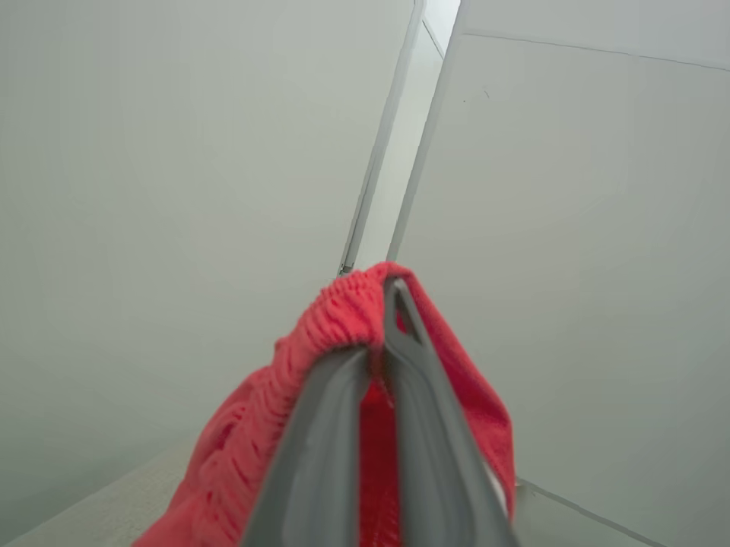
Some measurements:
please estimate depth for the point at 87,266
About 50.2cm
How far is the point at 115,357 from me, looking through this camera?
About 58.5cm
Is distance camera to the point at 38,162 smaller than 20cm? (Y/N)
N
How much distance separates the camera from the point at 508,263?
About 90.3cm
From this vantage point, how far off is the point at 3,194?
About 40.0cm
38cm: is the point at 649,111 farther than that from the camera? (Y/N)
Y
